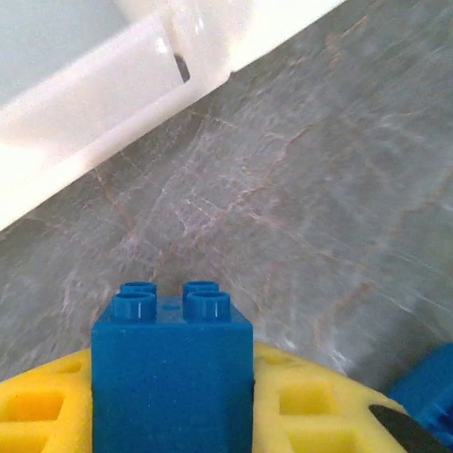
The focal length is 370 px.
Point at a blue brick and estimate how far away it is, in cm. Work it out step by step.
Location: (172, 358)
Opposite edges: (92, 367), (252, 367)
Apparent span = 252 - 92 = 160 px
Actual span ≈ 3.0 cm
Distance = focal length × actual span / apparent span = 370 × 3.0 / 160 = 6.9 cm
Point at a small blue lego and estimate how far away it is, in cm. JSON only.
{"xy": [438, 392], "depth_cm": 11.9}
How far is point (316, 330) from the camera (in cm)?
13.9
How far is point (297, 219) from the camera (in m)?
0.14
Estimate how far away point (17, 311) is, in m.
0.14
